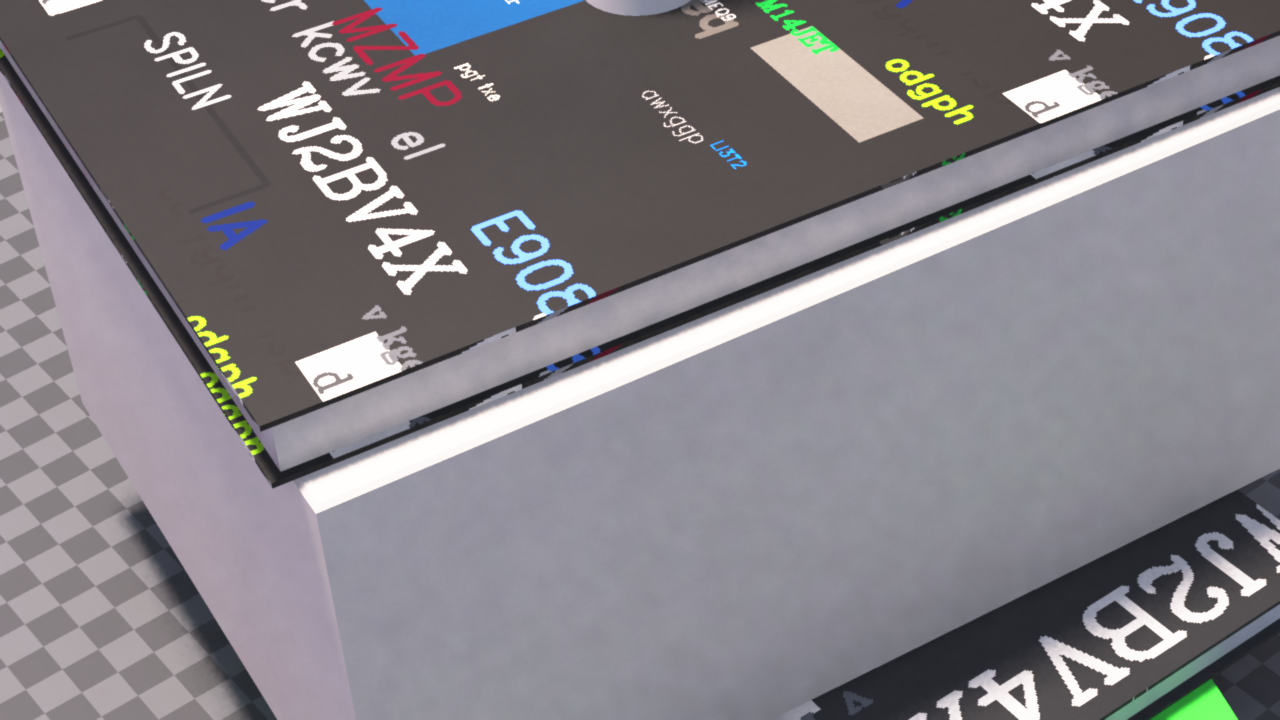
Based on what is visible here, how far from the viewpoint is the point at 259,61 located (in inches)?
14.87

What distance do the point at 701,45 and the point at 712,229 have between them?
0.05 meters

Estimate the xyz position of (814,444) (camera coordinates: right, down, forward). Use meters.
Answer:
(0.028, 0.013, 0.361)

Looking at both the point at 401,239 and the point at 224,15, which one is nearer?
the point at 401,239

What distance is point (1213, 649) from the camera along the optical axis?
412mm

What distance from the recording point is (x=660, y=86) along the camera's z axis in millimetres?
366

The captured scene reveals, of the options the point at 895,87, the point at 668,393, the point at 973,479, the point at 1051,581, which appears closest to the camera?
the point at 668,393

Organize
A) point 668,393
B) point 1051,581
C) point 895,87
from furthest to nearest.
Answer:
point 1051,581, point 895,87, point 668,393

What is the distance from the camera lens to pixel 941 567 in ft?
1.31

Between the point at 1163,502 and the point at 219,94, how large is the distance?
0.19 metres

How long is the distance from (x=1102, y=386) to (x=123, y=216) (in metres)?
0.17

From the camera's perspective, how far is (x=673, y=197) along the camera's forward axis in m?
0.34

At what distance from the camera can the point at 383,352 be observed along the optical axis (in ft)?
1.05

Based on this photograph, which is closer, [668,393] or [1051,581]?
[668,393]

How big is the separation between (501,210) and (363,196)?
0.02 m

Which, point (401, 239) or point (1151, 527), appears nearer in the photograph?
point (401, 239)

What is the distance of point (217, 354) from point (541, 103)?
74 millimetres

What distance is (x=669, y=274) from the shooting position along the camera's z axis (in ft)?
1.09

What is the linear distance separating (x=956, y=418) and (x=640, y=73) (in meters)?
0.08

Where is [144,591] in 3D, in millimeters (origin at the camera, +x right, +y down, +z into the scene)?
(-103, 48, 474)

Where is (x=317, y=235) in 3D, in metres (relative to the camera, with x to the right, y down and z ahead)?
(-0.048, -0.019, 0.341)

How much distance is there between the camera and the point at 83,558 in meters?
0.48

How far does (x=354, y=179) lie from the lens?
1.151 ft
